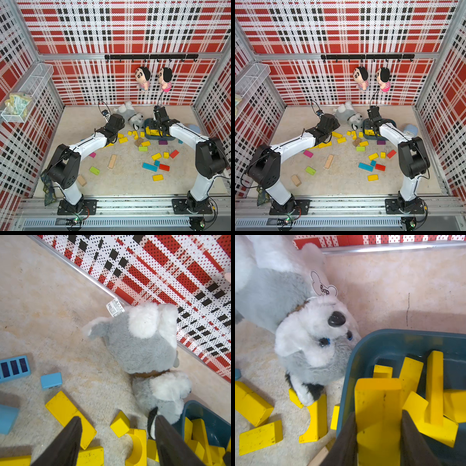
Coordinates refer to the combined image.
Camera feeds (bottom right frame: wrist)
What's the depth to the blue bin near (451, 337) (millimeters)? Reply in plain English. From the lens, the blue bin near (451, 337) is about 133 millimeters away.
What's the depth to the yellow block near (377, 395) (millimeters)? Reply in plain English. From the lens, the yellow block near (377, 395) is about 78 millimeters away.
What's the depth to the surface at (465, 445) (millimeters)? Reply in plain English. From the lens, the surface at (465, 445) is about 151 millimeters away.
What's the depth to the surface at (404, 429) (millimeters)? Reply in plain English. From the lens, the surface at (404, 429) is about 73 millimeters away.
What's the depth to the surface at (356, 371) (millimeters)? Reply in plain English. From the lens, the surface at (356, 371) is about 181 millimeters away.
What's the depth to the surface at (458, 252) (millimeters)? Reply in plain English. From the lens, the surface at (458, 252) is about 221 millimeters away.
